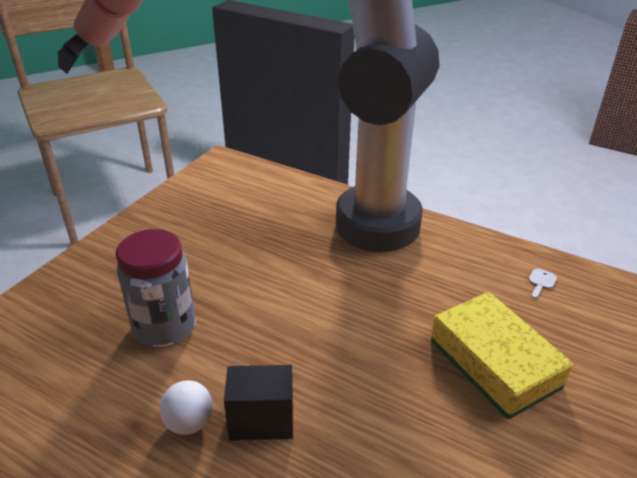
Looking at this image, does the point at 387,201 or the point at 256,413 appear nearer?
the point at 256,413

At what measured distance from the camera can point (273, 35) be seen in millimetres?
2103

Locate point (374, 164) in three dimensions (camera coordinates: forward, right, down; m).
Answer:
(0.664, 0.060, -0.080)

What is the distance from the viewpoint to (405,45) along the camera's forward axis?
59.1cm

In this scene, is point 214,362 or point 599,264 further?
point 599,264

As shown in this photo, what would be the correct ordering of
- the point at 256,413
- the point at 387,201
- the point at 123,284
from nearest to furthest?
1. the point at 256,413
2. the point at 123,284
3. the point at 387,201

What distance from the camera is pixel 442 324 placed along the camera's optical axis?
57.4cm

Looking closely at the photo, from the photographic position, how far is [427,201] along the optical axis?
247.7 cm

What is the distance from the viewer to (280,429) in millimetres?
505

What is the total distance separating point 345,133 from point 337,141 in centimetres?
5.9

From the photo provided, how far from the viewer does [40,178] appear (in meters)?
2.594

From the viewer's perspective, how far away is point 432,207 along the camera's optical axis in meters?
2.446

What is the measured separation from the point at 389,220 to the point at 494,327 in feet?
0.605

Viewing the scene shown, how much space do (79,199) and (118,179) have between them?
0.191 meters

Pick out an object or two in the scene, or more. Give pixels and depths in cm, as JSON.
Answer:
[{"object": "block", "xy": [259, 402], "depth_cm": 48.3}, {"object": "sponge", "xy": [500, 354], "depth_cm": 54.4}, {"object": "key", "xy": [541, 280], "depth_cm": 66.9}, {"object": "jar", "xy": [155, 287], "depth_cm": 54.1}]

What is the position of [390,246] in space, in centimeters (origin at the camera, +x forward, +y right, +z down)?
(70.2, 8.2, 0.9)

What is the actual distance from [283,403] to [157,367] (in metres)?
0.150

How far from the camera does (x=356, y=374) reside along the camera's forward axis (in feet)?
1.865
